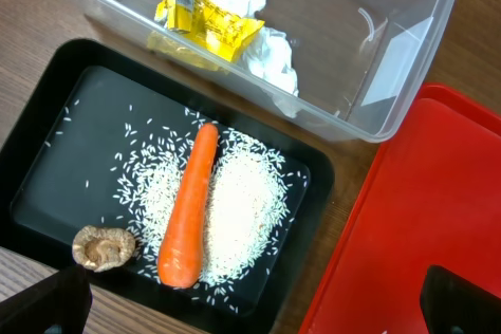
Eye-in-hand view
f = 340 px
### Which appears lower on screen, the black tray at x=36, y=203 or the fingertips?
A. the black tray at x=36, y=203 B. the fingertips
B. the fingertips

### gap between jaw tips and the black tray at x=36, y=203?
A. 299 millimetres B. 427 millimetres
A. 299 millimetres

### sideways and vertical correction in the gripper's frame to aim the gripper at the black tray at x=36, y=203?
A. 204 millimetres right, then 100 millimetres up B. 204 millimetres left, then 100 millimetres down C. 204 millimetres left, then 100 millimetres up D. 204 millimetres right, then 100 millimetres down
B. 204 millimetres left, then 100 millimetres down

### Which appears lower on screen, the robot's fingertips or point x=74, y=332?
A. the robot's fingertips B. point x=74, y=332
B. point x=74, y=332

